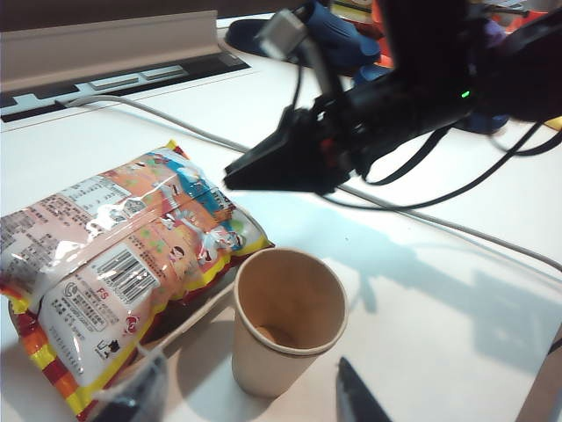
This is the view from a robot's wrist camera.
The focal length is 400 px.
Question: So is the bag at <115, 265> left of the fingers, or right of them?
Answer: Going by the photo, left.

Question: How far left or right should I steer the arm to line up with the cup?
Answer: Roughly 0.8 cm right.

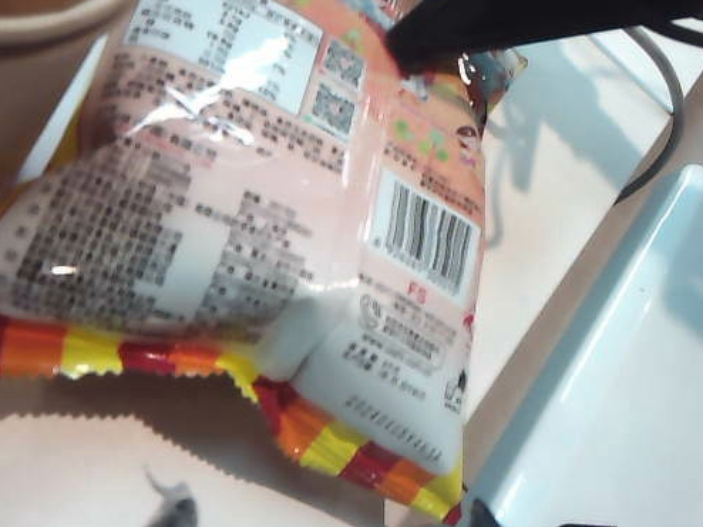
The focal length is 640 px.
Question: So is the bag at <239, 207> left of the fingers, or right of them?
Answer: Going by the photo, left.

